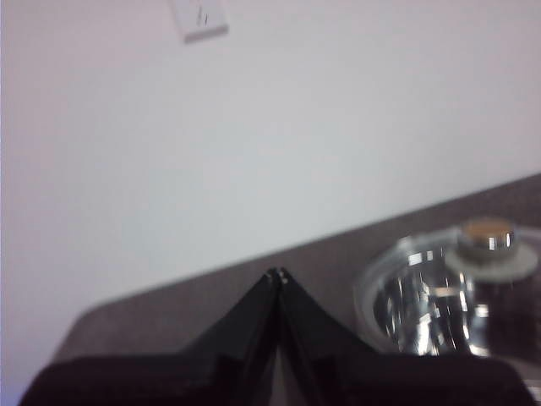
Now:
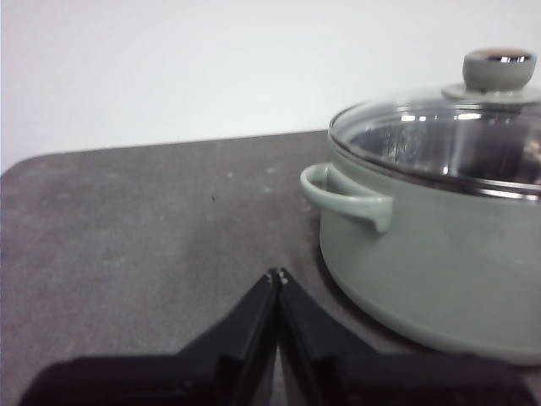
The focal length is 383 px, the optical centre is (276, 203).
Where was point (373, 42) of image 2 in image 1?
[373, 149]
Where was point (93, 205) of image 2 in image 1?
hidden
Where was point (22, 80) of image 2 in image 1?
[75, 245]
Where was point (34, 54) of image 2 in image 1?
[83, 222]
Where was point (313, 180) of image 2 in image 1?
hidden
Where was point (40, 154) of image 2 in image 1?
[95, 304]
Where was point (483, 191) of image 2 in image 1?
hidden
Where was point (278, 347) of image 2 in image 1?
on the gripper
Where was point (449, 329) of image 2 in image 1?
out of view
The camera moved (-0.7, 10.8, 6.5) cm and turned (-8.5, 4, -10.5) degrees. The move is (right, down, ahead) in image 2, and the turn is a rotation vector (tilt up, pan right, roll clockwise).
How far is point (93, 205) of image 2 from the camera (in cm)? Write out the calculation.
Same point in image 1: hidden, so can't triangulate
Depth ≈ 52.6 cm
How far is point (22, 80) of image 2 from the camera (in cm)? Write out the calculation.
Same point in image 1: (75, 245)
Lens distortion: small
With the camera's turn undone = (75, 245) rotated by (8.5, -4, 10.5) degrees = (40, 147)
Shift in y = 147 - 80 = 67 px
Pixels from centre = 147 - 203 = -56 px
Depth = (focal length * move down - pixels from centre * move ahead) / shift = (383 * 10.8 - (-56) * 6.5) / 67 = (4136.4 - (-364)) / 67 = 4500.4 / 67 = 67.2 cm
